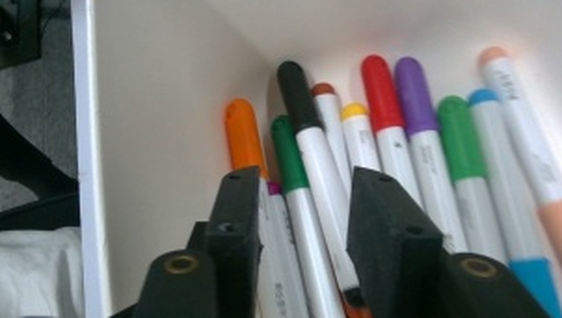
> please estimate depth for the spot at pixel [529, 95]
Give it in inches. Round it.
8 in
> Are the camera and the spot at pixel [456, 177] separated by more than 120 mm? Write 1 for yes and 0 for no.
1
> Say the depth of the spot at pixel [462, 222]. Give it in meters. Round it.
0.20 m
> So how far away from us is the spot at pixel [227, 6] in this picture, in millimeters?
178 mm
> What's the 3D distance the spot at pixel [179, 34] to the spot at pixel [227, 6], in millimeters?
35 mm
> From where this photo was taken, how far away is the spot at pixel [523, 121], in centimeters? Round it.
21 cm
